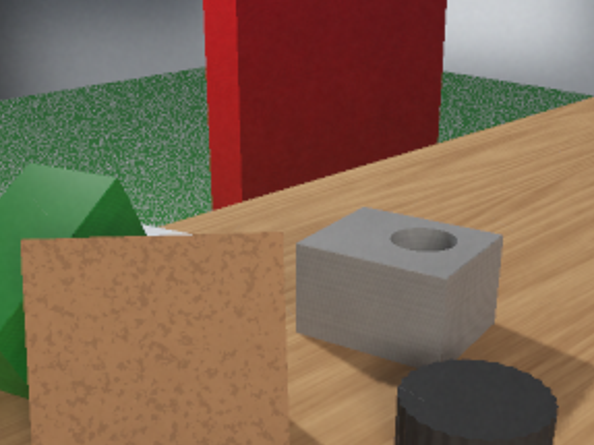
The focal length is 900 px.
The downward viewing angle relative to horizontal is 20 degrees.
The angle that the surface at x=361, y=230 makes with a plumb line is 90 degrees.
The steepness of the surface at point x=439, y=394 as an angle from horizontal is 0 degrees.
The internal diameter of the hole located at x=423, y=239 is 2.9cm.
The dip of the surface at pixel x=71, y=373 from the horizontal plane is 70 degrees.
